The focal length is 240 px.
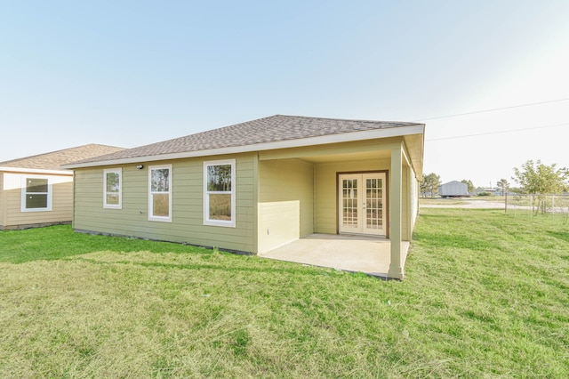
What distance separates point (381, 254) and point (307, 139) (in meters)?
3.22

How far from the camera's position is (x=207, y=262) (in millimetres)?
5020

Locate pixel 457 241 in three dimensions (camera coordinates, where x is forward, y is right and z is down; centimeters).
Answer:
(707, 507, 153)

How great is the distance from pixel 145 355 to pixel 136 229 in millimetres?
6407

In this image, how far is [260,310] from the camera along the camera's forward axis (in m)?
2.97

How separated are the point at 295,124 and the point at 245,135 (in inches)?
54.5

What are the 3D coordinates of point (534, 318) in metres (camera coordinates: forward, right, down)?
(2.79, 2.90, 1.49)

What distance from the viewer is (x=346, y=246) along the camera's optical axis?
20.9 ft

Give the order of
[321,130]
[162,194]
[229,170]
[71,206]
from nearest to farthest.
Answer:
[321,130] → [229,170] → [162,194] → [71,206]

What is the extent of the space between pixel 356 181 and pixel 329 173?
0.95 meters

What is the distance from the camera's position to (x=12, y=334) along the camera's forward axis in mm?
2447

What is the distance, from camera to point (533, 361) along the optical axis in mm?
2043

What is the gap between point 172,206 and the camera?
270 inches

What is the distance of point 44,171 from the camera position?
395 inches

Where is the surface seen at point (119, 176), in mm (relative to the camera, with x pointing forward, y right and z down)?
(7969, -5452, -426)

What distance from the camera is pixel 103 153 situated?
533 inches

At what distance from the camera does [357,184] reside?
8.14m

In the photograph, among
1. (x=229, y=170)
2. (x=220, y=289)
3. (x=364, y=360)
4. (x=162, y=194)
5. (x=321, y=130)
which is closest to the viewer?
(x=364, y=360)

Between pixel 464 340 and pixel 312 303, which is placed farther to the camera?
pixel 312 303

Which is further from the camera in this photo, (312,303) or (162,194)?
(162,194)

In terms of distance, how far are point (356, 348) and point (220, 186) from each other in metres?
4.80

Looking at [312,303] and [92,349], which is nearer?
[92,349]

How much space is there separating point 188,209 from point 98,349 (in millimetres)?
4537
